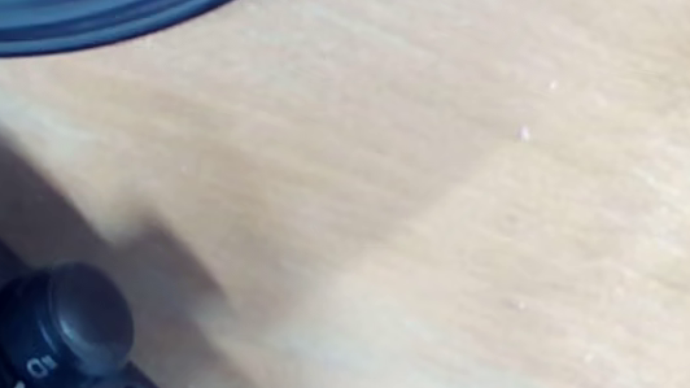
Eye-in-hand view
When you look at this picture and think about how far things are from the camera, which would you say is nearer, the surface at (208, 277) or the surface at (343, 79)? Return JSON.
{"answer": "surface at (343, 79)"}
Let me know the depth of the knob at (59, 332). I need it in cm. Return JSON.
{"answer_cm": 25.4}
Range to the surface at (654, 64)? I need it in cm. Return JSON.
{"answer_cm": 26.2}
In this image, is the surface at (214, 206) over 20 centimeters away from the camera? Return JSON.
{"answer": true}
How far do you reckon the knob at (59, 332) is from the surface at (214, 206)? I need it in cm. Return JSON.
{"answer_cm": 7.2}
